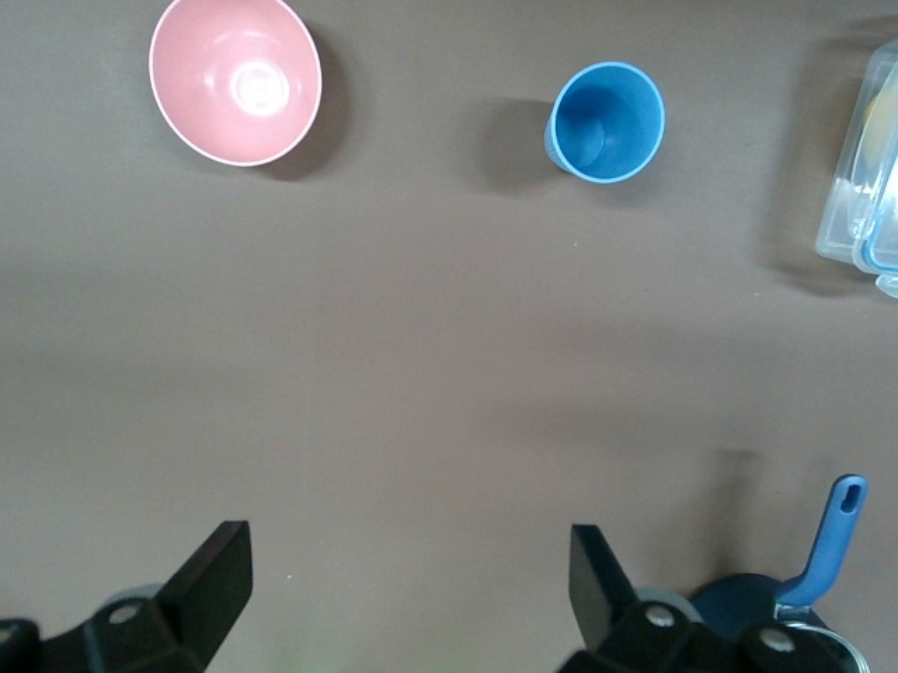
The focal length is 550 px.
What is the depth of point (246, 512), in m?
0.589
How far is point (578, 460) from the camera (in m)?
0.581
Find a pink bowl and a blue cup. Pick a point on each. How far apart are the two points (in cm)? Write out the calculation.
Pink bowl: at (235, 66), depth ~ 47.0 cm
Blue cup: at (606, 119), depth ~ 48.0 cm
Offset across the image ~ 33.0 cm
Depth offset = 48.0 - 47.0 = 1.0 cm
Total distance = sqrt(offset across the image**2 + depth offset**2) = sqrt(33.0**2 + 1.0**2) = 33.0 cm
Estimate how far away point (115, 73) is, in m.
0.480
